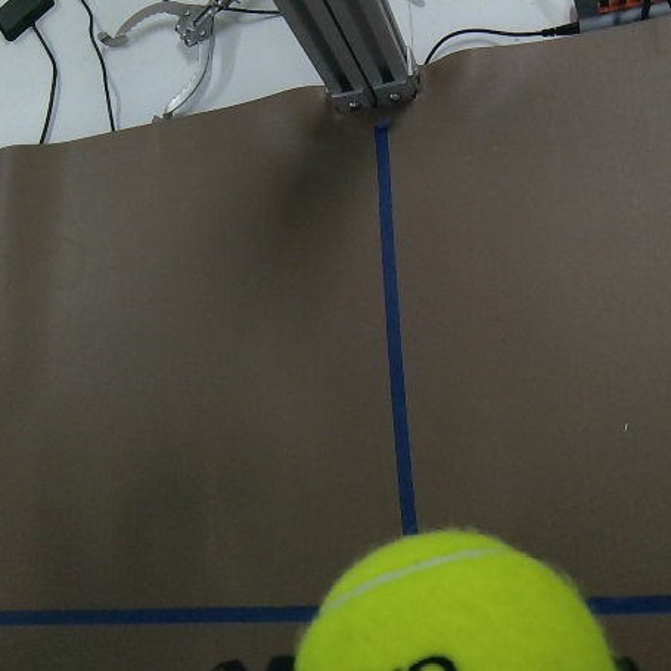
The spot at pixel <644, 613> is 0mm above the work surface.
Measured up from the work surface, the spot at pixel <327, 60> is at 61mm.
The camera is 456mm above the work surface.
